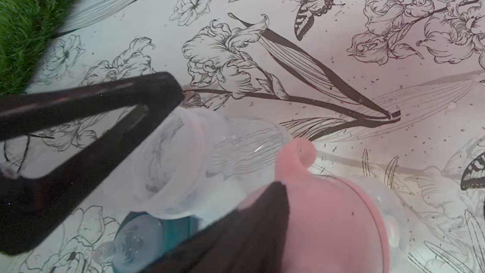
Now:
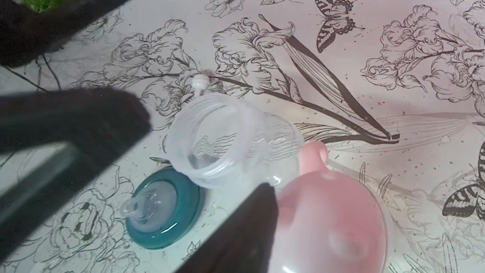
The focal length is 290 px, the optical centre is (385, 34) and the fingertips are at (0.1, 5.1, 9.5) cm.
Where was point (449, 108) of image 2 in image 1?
[451, 71]
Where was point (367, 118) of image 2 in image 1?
[362, 101]
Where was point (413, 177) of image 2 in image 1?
[422, 154]
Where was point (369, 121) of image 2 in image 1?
[364, 104]
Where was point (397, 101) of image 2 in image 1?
[392, 75]
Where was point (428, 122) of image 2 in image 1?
[430, 91]
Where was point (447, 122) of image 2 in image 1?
[451, 87]
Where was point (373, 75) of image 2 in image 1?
[361, 52]
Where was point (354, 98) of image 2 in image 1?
[344, 81]
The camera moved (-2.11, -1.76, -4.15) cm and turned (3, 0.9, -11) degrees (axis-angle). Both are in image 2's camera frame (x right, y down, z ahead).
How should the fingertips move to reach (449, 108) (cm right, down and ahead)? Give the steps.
In image 1: (451, 71)
Lens distortion: small
With the camera's turn undone = (451, 71) rotated by (-3, -0.9, 11) degrees = (437, 98)
Disparity in x = 437 - 449 = -12 px
Pixels from centre = 437 - 385 = 52 px
Depth = (focal length * move right - pixels from centre * move ahead) / disparity = (290 * (-2.11) - 52 * (-4.15)) / (-12) = (-611.9 - (-215.8)) / (-12) = -396.1 / (-12) = 33.0 cm
Right of the camera: about 7.3 cm
Down from the camera: about 7.9 cm
From the fingertips = (right, down, depth) - fingertips = (7.3, 7.9, 33.0) - (0.1, 5.1, 9.5) = (7.2, 2.8, 23.5) cm
Would the fingertips close on that exact spot? no
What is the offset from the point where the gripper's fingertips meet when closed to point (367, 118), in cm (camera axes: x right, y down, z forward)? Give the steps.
In image 1: (362, 101)
Lens distortion: small
With the camera's turn undone = (362, 101) rotated by (-3, -0.9, 11) degrees = (343, 111)
Disparity in x = 343 - 367 = -24 px
Pixels from centre = 343 - 385 = -42 px
Depth = (focal length * move right - pixels from centre * move ahead) / disparity = (290 * (-2.11) - (-42) * (-4.15)) / (-24) = (-611.9 - 174.3) / (-24) = -786.2 / (-24) = 32.8 cm
Right of the camera: about -2.0 cm
Down from the camera: about 8.9 cm
From the fingertips = (right, down, depth) - fingertips = (-2.0, 8.9, 32.8) - (0.1, 5.1, 9.5) = (-2.1, 3.8, 23.3) cm
Would the fingertips close on that exact spot? no
